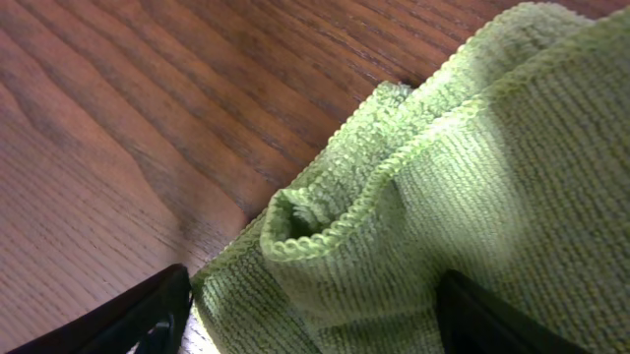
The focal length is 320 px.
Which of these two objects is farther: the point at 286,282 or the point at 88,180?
the point at 88,180

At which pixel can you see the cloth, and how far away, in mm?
[472, 147], 88 mm

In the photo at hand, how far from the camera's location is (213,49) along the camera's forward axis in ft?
0.42

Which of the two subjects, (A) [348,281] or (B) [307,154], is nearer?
(A) [348,281]

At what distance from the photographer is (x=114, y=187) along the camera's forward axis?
12.8cm

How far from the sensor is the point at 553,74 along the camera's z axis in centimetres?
8.1

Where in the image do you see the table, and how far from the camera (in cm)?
(119, 117), 13.0 cm

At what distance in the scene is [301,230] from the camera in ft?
0.31

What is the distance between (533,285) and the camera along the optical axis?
0.289ft

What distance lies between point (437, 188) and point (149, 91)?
0.378ft

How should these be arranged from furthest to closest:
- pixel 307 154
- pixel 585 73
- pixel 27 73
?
pixel 27 73 > pixel 307 154 > pixel 585 73

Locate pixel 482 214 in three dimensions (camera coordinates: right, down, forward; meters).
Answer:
(0.048, 0.011, 0.090)

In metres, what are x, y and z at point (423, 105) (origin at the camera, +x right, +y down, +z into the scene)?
(0.032, -0.020, 0.091)

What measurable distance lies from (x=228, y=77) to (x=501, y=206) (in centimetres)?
10.4

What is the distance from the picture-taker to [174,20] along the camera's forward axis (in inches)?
5.13

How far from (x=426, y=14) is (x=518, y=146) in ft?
0.20

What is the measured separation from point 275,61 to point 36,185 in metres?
0.11

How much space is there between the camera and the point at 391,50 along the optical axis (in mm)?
117

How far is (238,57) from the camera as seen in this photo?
0.12 metres
